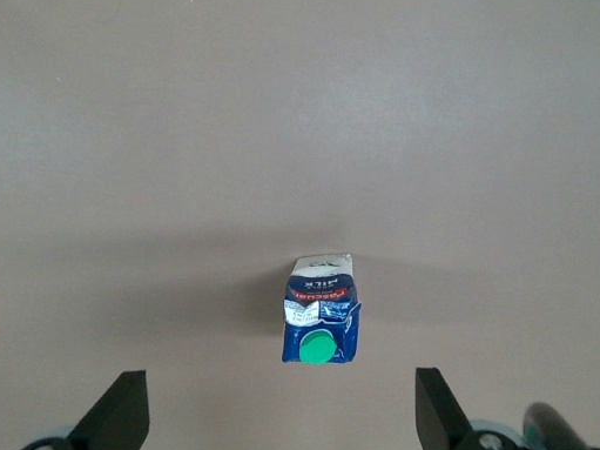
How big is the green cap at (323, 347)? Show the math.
Real size ≈ 3.4 cm
Opposite edges: (300, 347), (336, 347)
Size in the image = 336 - 300 = 36 px
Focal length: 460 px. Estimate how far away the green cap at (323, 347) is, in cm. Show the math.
Depth = focal length × real size / size in the image = 460 × 3.4 / 36 = 43.4 cm
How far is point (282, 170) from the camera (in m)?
0.601
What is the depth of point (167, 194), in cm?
60.7
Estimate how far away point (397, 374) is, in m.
0.631
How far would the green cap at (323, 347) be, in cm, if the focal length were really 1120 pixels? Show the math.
Depth = focal length × real size / size in the image = 1120 × 3.4 / 36 = 105.8 cm
